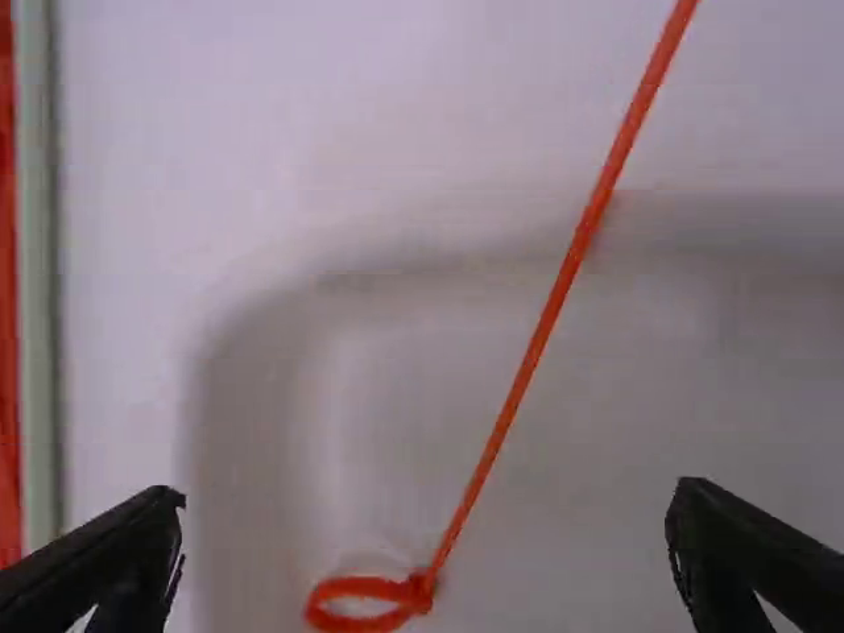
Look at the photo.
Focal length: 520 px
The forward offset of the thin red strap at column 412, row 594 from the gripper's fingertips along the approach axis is 4 centimetres.
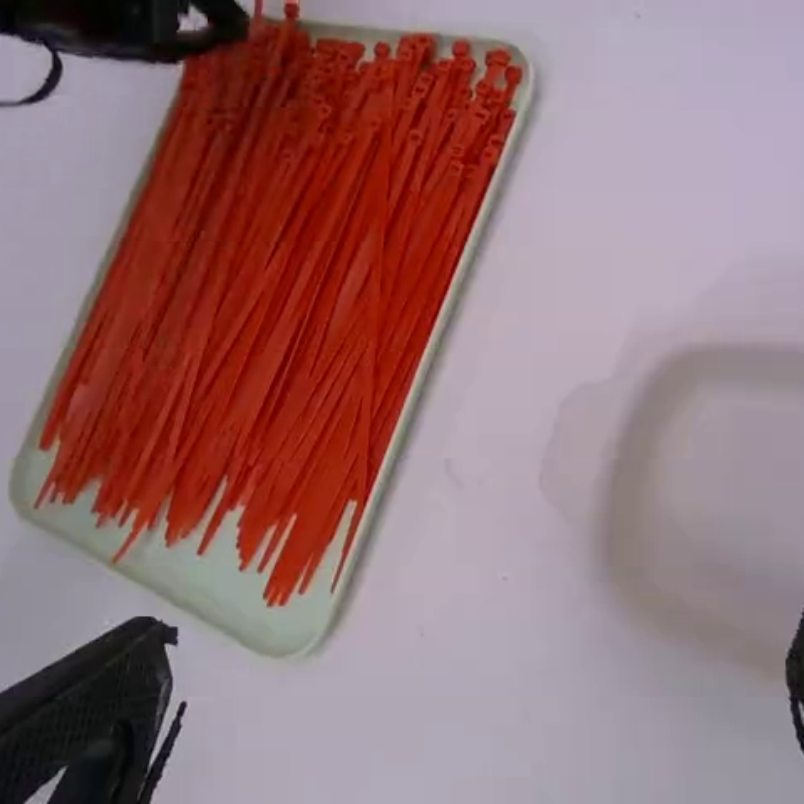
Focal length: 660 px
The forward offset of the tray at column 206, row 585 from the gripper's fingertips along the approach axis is 23 centimetres.
